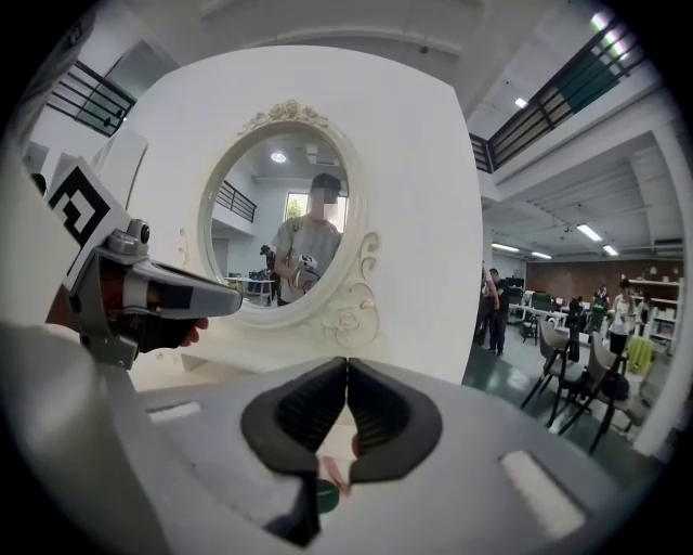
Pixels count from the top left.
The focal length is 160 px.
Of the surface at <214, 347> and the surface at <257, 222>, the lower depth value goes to the surface at <214, 347>.
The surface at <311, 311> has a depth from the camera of 39.3 cm.
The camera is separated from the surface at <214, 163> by 36.9 cm.
